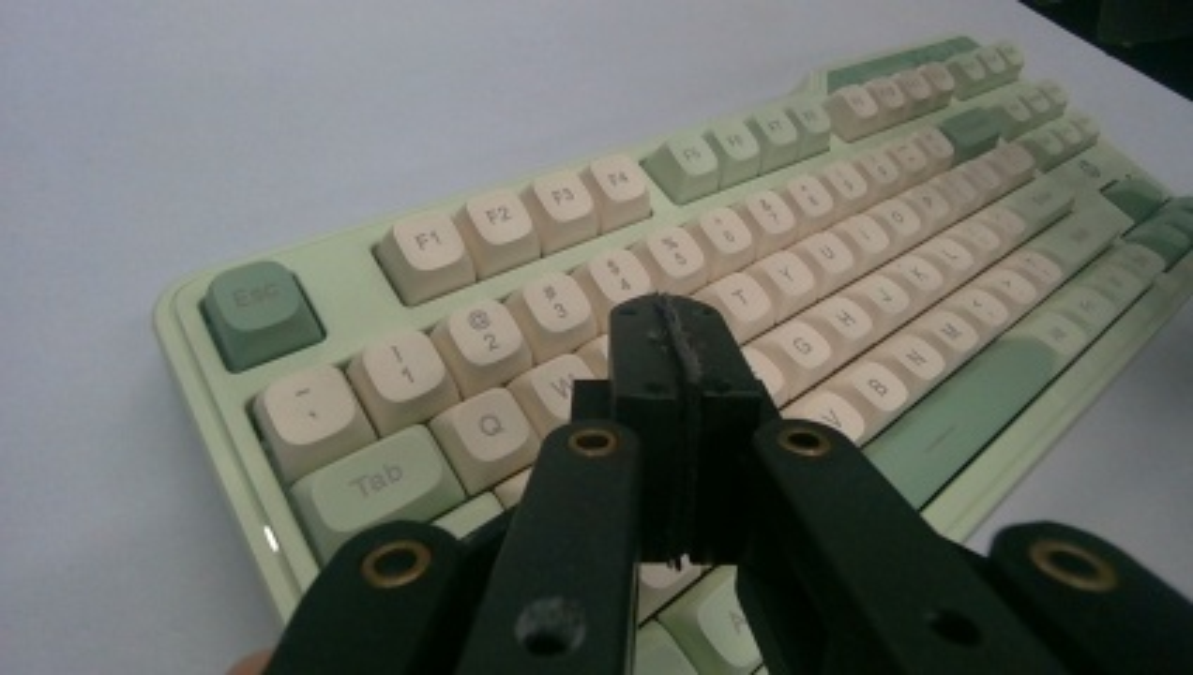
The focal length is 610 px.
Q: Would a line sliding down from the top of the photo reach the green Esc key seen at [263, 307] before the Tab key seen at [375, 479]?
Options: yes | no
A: yes
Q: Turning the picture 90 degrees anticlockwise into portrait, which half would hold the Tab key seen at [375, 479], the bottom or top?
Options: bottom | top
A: bottom
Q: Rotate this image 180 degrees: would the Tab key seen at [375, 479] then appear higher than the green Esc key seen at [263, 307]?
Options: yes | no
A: yes
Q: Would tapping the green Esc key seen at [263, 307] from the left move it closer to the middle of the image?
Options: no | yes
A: yes
